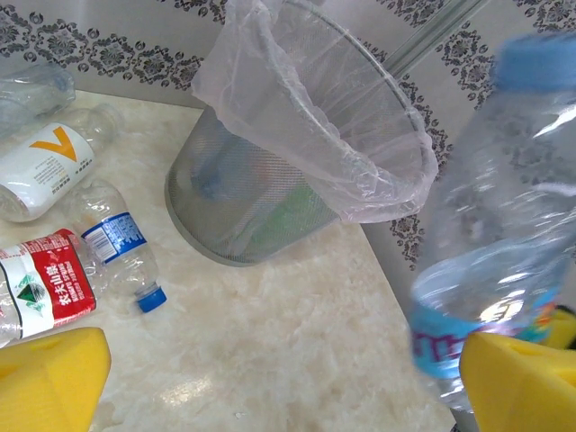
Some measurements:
Q1. Answer true or false: in the wrist camera view, the gripper is to the right of the white bottle at (x=45, y=166). Answer in JSON.
A1. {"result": "true"}

Q2. Suppose the photo fades out column by column, beginning on the left. Is the white bottle at (x=45, y=166) gone before the middle of the picture? Answer in JSON.
A2. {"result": "yes"}

